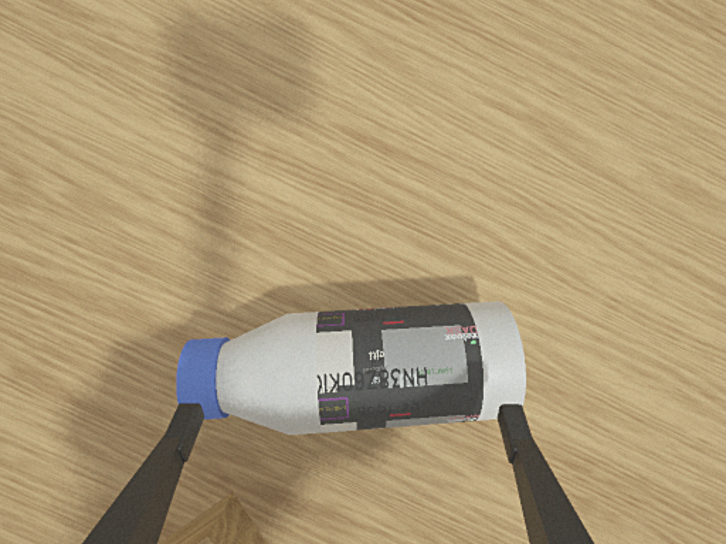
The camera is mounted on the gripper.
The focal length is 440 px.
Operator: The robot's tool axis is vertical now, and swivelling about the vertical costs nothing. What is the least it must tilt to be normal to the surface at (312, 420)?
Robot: 38 deg.
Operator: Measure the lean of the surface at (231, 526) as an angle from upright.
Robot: 0 deg.
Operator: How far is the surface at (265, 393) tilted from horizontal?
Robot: 23 deg.
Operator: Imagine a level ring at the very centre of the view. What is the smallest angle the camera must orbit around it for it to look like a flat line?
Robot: 88 deg.
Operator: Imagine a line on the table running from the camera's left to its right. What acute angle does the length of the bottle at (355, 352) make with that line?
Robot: 3 deg.
